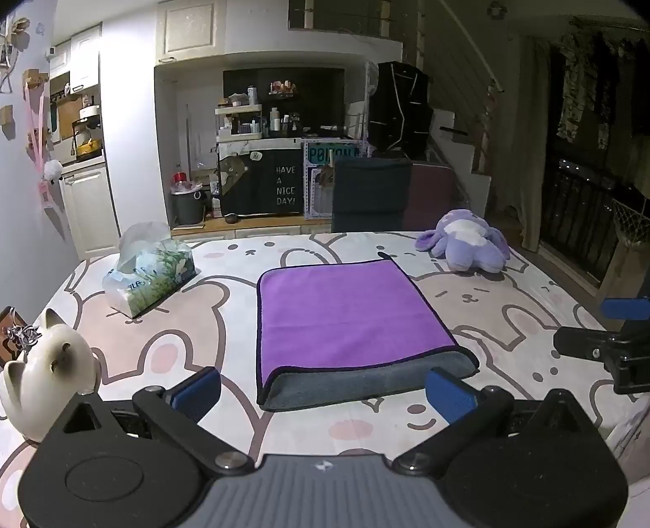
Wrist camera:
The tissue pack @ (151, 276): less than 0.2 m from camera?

No.

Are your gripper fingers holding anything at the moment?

No, your gripper fingers are open and empty.

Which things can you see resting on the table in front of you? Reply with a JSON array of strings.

["purple and grey cloth", "tissue pack", "purple plush toy", "white animal-shaped figurine", "patterned tablecloth"]

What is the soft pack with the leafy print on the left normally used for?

Dispensing tissues for wiping

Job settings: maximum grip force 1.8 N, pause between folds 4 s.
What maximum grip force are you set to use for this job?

The maximum grip force is set to 1.8 N.

